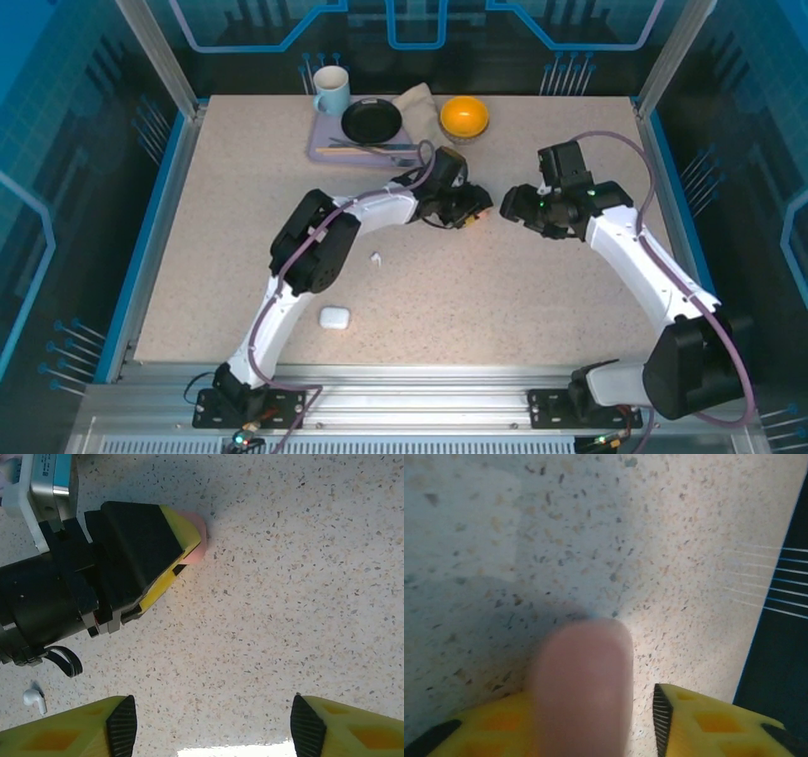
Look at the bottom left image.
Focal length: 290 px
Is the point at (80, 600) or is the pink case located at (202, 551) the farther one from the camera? pink case located at (202, 551)
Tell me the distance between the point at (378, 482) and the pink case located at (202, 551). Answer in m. 0.137
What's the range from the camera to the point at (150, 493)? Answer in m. 0.269
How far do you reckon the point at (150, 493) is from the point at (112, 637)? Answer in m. 0.143
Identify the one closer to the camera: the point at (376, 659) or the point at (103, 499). point at (376, 659)
